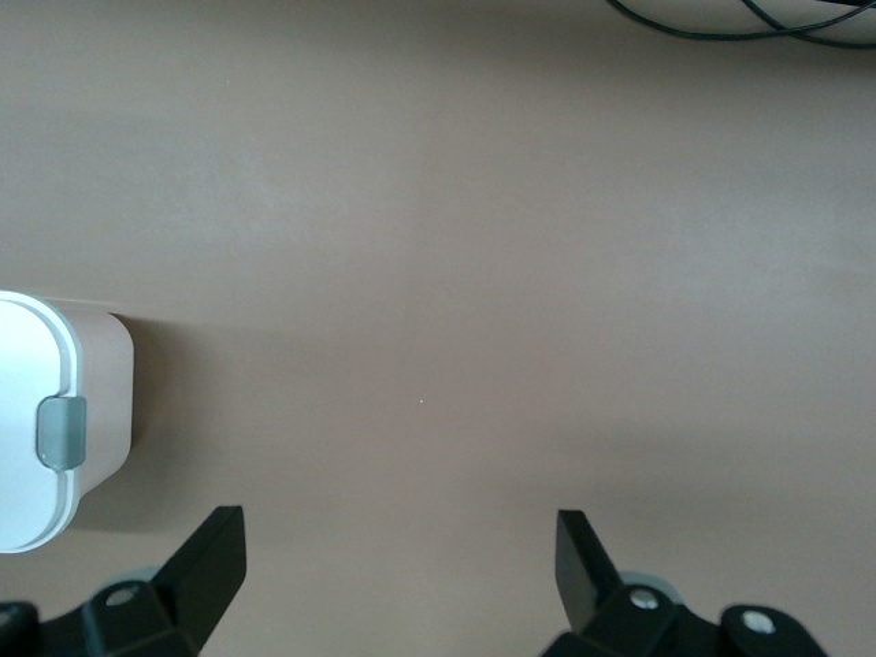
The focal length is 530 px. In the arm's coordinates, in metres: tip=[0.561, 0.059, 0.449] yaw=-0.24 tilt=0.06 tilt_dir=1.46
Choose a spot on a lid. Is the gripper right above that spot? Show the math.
Lid: at (41, 403)
Where the gripper would land: (431, 361)
Error right in the picture ≈ -0.337 m
Error up in the picture ≈ -0.016 m
Picture right, in the arm's axes = (cos(yaw), sin(yaw)) = (cos(-0.24), sin(-0.24)) = (0.971, -0.238)
Picture up, in the arm's axes = (-sin(yaw), cos(yaw)) = (0.238, 0.971)
Move = error right × picture right + error up × picture up = -0.337 × (0.971, -0.238) + (-0.016) × (0.238, 0.971) = (-0.331, 0.065) m
New position = tip + move = (0.561, 0.059) + (-0.331, 0.065) = (0.230, 0.124) m
Length of the move = √((-0.331)² + 0.065²) = 0.337 m
Lined up (within 0.02 m)? 0.337 ≥ 0.02, so no
